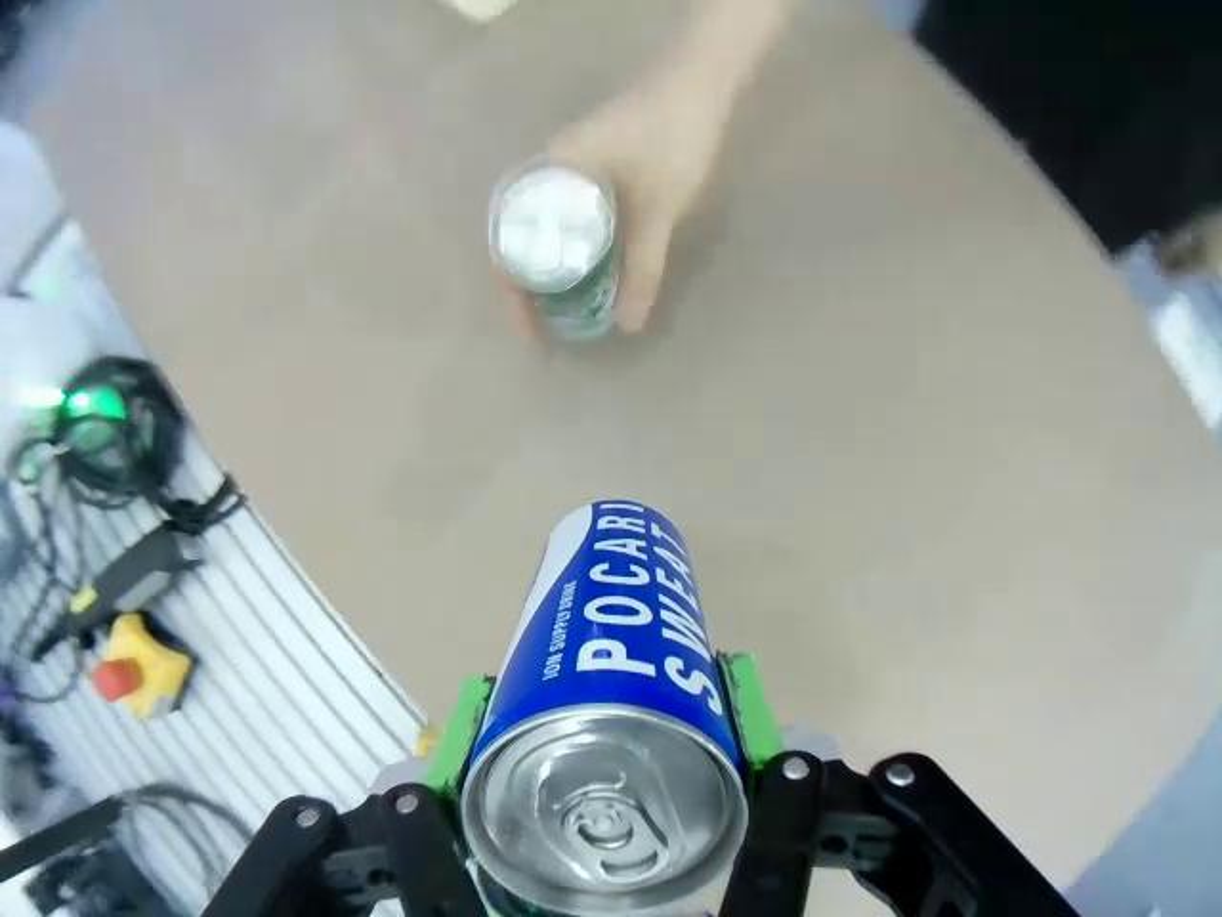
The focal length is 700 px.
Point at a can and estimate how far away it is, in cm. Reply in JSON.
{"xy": [604, 801], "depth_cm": 11.6}
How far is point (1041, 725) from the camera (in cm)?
36.9
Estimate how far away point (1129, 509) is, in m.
0.36
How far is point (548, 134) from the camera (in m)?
0.44
